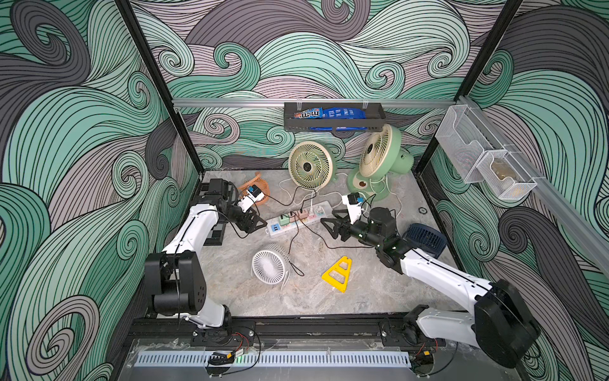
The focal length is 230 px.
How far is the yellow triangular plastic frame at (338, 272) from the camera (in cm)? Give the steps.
Real span ~ 12.7 cm
Endpoints: (331, 286), (346, 257)
Span in pixels = sqrt((346 - 331)**2 + (286 - 257)**2) = 33 px
Depth = focal length * real span / span in pixels = 230 * 12.7 / 33 = 88.5 cm
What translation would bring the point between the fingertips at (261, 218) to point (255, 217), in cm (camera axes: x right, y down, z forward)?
-0.5, -1.7, -8.9
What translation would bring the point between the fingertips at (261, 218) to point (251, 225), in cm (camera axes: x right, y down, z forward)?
-1.8, 1.1, -9.5
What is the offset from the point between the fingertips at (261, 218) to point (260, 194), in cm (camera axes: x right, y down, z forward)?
1.0, -9.2, -7.6
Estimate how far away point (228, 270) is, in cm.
88.7
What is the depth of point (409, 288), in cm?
84.0
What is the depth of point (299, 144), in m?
1.07
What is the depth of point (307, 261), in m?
0.91
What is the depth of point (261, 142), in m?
1.15
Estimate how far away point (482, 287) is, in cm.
44.6
